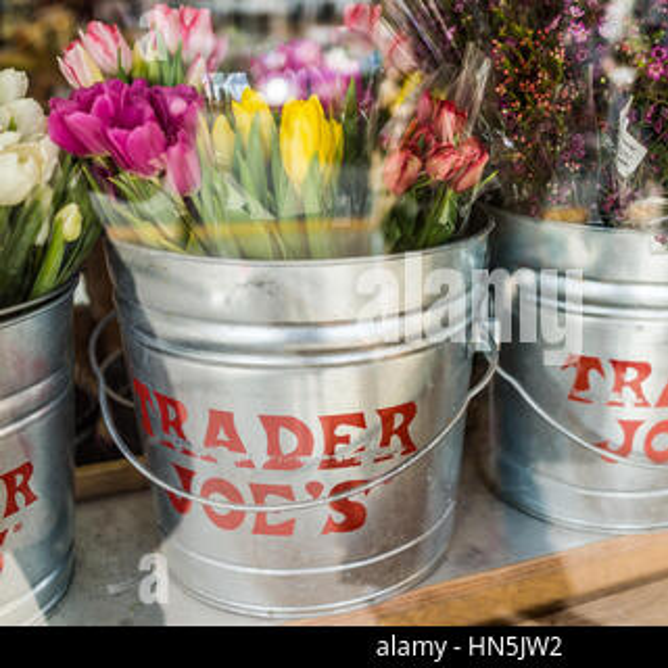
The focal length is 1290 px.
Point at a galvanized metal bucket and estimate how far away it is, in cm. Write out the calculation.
Pixel: (301, 418)
Edges: (276, 264), (330, 610)
Span in the image = sqrt((330 - 276)**2 + (610 - 264)**2) = 350 px
Physical span ~ 26.0 cm
Depth = focal length * physical span / span in the image = 1290 * 26.0 / 350 = 95.8 cm
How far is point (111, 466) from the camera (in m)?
1.169
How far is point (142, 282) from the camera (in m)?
0.939
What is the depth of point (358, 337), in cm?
93.3
